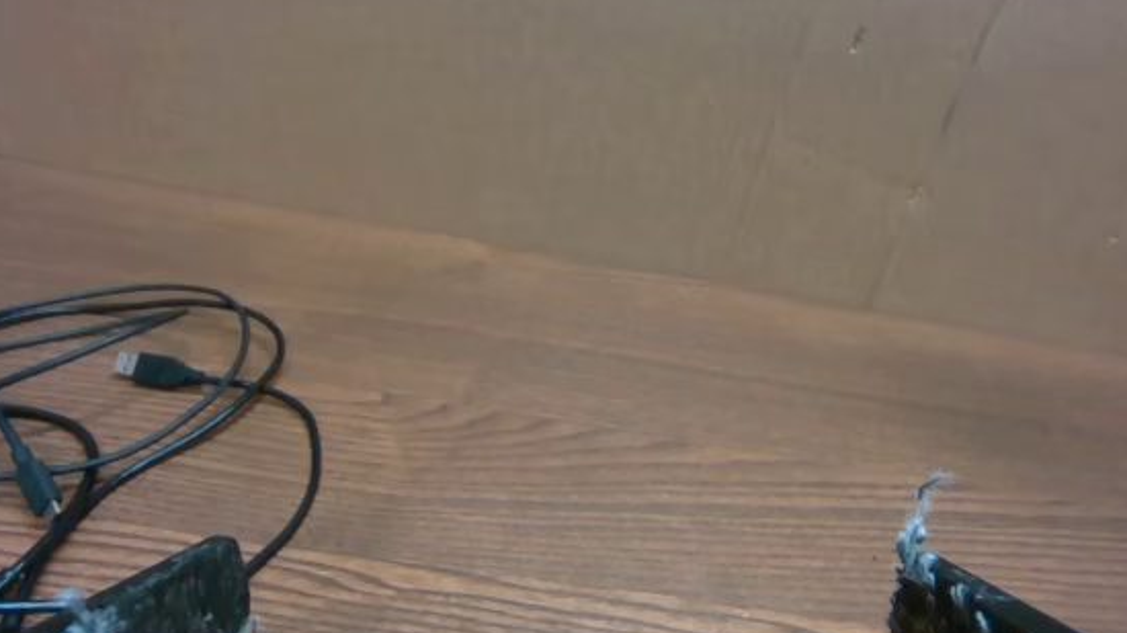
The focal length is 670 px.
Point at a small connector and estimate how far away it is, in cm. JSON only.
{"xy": [156, 371], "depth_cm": 36.2}
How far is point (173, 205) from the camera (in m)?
0.569
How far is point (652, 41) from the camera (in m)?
0.538
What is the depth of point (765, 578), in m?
0.326
